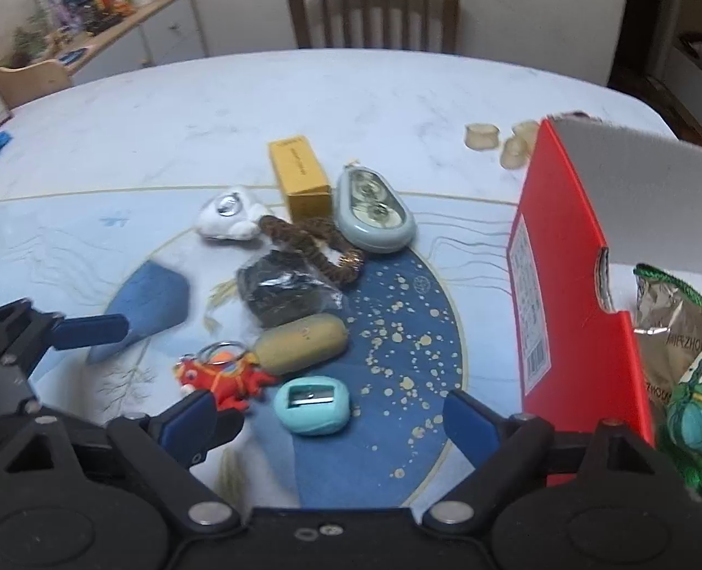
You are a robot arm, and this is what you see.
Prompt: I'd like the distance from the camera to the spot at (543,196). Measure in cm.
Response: 19.3 cm

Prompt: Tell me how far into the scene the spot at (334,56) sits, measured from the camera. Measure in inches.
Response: 19.3 in

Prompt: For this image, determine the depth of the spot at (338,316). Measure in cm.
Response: 25.2 cm

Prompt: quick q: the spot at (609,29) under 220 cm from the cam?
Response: yes

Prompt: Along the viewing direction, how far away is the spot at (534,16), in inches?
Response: 35.9 in

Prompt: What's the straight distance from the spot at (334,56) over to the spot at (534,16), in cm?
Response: 84.5 cm

